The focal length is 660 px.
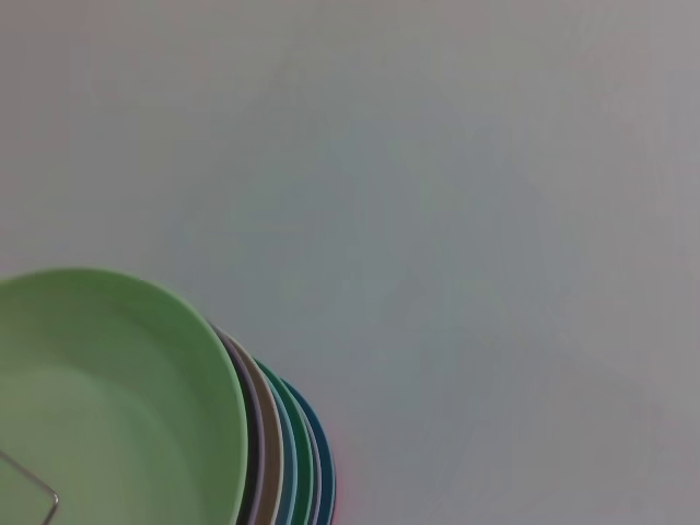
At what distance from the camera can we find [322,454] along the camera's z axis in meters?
0.523

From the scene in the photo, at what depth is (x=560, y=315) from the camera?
54.8cm

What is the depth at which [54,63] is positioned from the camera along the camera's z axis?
0.661 metres

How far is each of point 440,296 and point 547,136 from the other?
17.6 cm

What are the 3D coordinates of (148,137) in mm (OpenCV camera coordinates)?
(-199, -121, 634)

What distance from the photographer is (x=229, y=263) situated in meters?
0.592

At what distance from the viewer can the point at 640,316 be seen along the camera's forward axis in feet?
1.766

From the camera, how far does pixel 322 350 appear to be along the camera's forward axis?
0.561 m

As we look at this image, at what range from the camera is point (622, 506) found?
1.626 ft

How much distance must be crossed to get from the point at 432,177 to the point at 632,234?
175 millimetres

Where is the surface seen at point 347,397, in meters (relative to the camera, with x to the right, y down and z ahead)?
(-0.008, 0.111, 0.549)

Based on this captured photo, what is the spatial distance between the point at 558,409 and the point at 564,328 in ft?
0.215

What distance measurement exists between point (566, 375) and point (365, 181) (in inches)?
9.42

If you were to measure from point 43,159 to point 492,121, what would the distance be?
1.387 feet

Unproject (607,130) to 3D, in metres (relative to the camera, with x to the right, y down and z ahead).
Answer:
(0.220, -0.118, 0.588)

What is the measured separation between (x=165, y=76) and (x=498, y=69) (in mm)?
319

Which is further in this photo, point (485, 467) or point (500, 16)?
point (500, 16)

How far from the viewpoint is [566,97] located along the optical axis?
1.972 feet

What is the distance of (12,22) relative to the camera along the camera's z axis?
0.676 m
